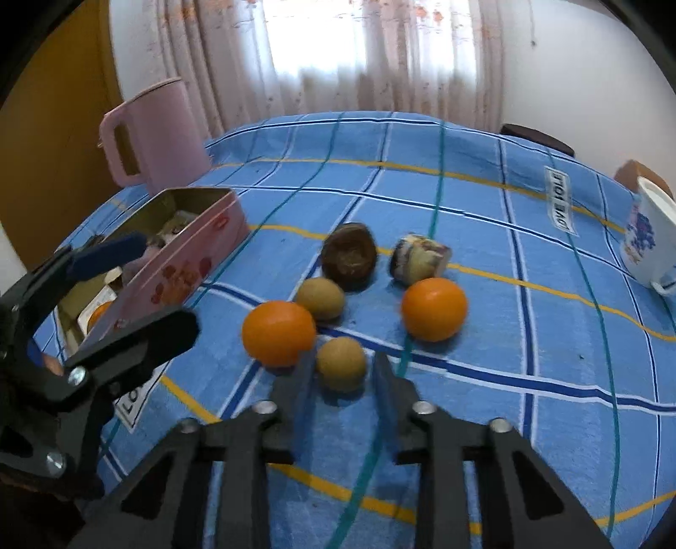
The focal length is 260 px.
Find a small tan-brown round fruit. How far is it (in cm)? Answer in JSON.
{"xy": [340, 364], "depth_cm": 11.2}
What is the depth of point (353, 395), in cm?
12.3
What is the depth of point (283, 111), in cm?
89.8
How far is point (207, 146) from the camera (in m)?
0.447
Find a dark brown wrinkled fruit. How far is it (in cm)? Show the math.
Position in the image: (349, 256)
Edges: (321, 249), (376, 263)
Apparent span = √((376 − 321)² + (263 − 249)²) = 57 px
Actual span ≈ 3.7 cm
Distance = focal length × actual span ÷ apparent span = 260 × 3.7 ÷ 57 = 16.9 cm
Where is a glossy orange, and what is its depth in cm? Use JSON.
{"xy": [278, 333], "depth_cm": 12.3}
